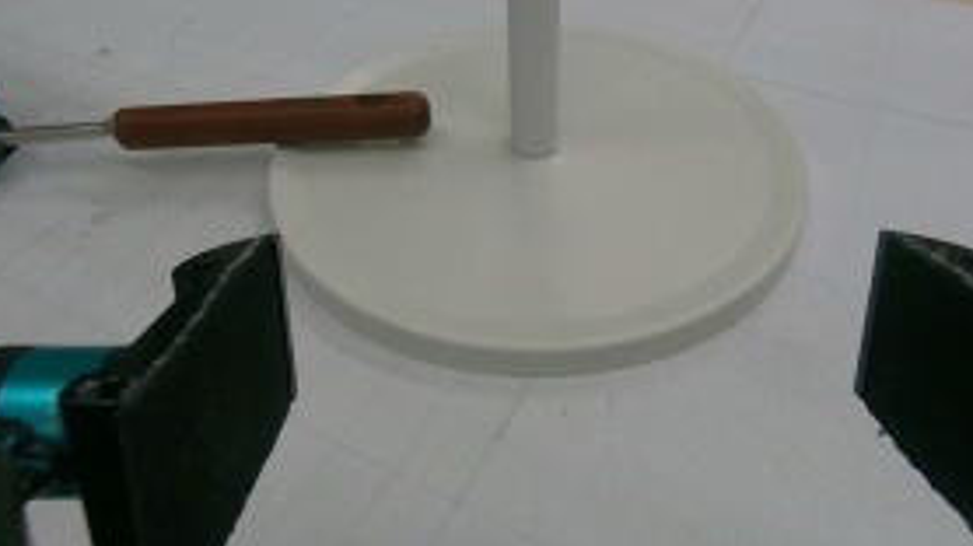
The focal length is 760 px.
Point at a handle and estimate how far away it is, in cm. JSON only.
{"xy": [344, 117], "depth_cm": 29.2}
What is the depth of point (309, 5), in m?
0.434
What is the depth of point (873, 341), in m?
0.101
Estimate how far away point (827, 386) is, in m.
0.230
